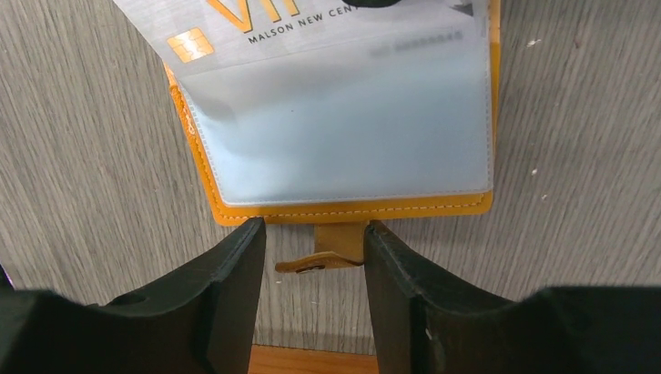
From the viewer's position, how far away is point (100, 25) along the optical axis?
0.12 meters

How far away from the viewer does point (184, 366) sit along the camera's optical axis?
0.203ft

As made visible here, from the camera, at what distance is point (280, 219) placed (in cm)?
14.8

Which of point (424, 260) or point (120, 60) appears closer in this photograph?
point (424, 260)

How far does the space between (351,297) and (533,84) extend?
11.1 cm

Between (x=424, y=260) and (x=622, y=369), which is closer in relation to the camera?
(x=622, y=369)

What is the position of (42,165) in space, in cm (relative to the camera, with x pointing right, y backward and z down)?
(-11.4, -15.1, -0.9)

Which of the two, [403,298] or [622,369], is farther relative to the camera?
[403,298]

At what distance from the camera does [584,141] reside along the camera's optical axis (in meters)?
0.13

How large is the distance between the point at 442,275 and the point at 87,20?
0.425 ft

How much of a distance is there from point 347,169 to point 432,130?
0.03 metres

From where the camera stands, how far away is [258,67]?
11.3 cm

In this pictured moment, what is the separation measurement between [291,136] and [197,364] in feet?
0.24

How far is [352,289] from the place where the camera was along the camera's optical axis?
0.17 meters

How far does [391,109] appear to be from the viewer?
117 mm

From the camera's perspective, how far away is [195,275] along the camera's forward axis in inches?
3.50

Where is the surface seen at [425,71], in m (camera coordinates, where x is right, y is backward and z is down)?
(0.027, -0.111, -0.033)

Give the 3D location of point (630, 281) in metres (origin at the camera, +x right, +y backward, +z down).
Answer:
(0.121, -0.161, 0.038)

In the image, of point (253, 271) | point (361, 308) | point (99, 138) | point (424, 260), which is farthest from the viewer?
point (361, 308)

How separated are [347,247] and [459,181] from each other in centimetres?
4.9

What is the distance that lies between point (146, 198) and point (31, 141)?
47 millimetres

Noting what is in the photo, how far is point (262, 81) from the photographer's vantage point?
11.5cm

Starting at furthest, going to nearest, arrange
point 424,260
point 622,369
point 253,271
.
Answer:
point 253,271, point 424,260, point 622,369
